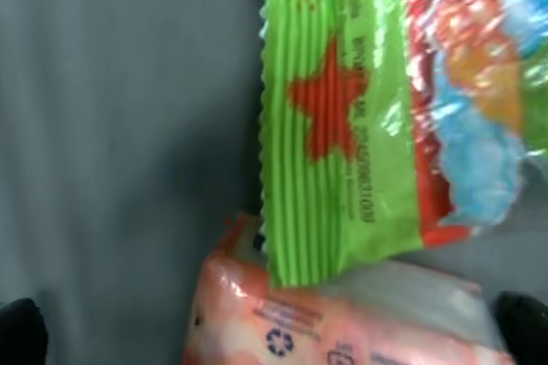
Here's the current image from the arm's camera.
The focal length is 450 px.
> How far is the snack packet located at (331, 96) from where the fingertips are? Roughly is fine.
It measures 5 cm.
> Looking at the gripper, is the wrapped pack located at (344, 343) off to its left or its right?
Confirmed: right.
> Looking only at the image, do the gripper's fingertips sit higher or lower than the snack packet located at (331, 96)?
In the image, the gripper's fingertips appear lower than the snack packet located at (331, 96).
